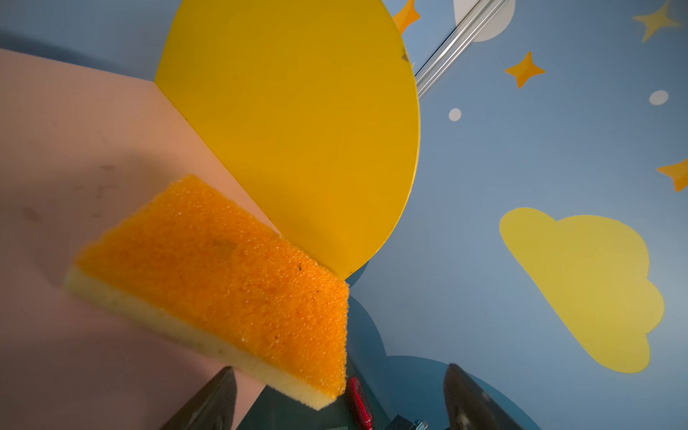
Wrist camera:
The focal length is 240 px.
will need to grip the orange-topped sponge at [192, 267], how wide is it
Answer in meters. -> 0.068 m or so.
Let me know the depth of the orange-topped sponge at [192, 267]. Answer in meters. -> The depth is 0.102 m.
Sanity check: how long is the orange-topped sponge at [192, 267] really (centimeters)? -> I'd put the orange-topped sponge at [192, 267] at 11.6 cm.
